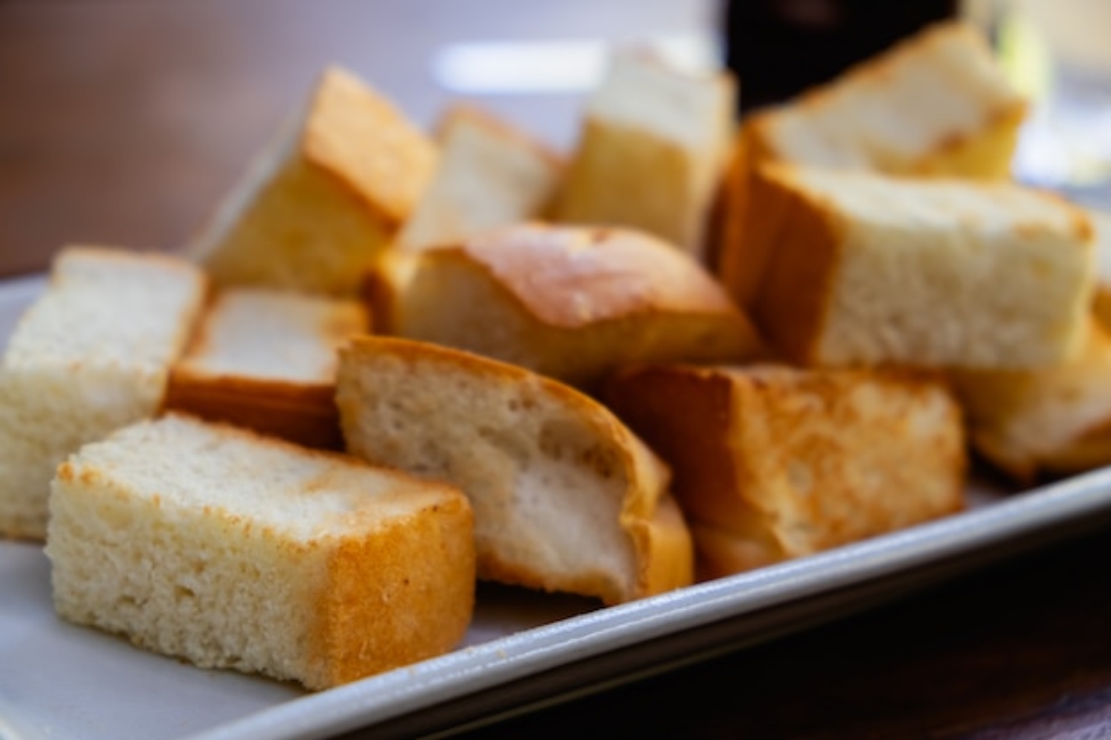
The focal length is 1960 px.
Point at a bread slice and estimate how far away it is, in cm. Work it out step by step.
Location: (260, 554)
Opposite edges: (54, 519), (472, 590)
Apparent span = √((472 - 54)² + (590 - 519)²) = 424 px
True span ≈ 5.5 cm
Depth = focal length × true span / apparent span = 1960 × 5.5 / 424 = 25.4 cm
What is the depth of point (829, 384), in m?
0.294
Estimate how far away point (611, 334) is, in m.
0.283
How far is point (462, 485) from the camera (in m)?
0.270
